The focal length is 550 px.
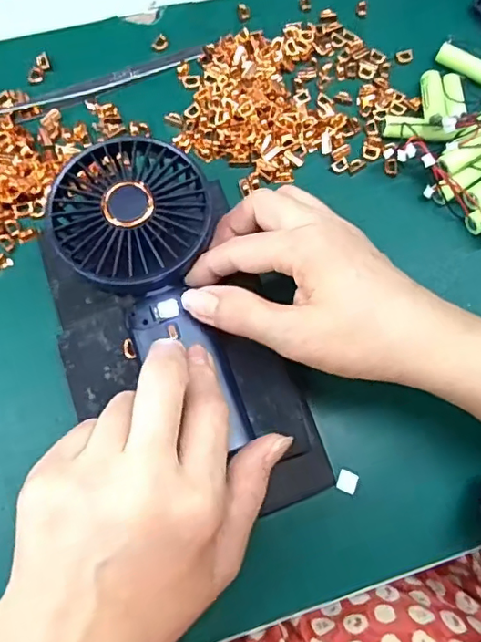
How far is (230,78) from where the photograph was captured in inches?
14.49

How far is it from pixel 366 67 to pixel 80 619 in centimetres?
36.7

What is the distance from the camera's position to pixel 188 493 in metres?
0.21

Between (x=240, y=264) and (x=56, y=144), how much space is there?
0.553 ft

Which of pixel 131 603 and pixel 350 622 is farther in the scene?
pixel 350 622

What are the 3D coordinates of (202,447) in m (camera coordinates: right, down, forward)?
(-0.014, 0.049, 0.225)

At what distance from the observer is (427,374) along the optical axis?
25.9 centimetres

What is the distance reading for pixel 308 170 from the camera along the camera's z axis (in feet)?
1.18

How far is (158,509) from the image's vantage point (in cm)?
20.4

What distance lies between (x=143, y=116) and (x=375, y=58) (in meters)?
0.17

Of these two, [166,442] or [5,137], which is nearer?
[166,442]

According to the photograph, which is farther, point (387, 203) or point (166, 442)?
point (387, 203)

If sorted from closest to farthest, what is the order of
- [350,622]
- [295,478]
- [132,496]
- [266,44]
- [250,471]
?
[132,496]
[250,471]
[295,478]
[350,622]
[266,44]

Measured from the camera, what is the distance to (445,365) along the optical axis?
25.7cm

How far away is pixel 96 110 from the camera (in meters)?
0.37

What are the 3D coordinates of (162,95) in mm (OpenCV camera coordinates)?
(-53, -157, 372)

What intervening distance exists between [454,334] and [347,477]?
10.7 centimetres

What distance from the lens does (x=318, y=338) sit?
0.26 metres

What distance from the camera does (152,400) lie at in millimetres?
221

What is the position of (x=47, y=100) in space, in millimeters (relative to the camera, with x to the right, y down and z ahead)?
(-130, -150, 369)

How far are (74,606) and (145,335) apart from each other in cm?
12.3

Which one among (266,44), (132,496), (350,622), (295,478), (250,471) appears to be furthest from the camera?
(266,44)

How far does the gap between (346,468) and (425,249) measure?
0.15 meters
